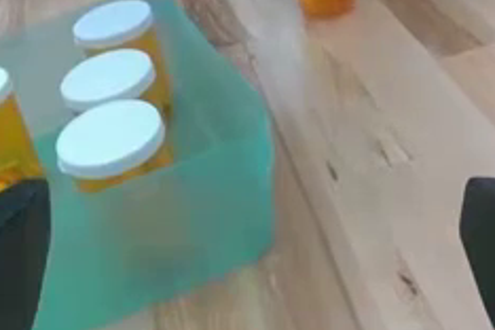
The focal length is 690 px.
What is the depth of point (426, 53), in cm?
39.9
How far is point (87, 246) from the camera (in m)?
0.262
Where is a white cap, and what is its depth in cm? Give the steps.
Position in the image: (113, 136)
Opposite edges: (57, 163), (160, 117)
Apparent size = √((160 - 57)² + (163 - 117)²) = 113 px
Real size ≈ 4.4 cm
Depth = focal length × real size / apparent size = 690 × 4.4 / 113 = 26.9 cm
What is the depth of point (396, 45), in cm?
41.3
